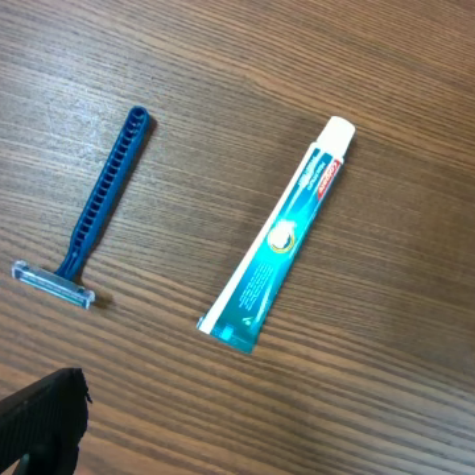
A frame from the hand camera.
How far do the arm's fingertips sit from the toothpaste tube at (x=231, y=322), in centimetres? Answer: Around 15.4 cm to the toothpaste tube.
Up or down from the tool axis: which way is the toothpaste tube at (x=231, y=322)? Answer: Move the gripper down.
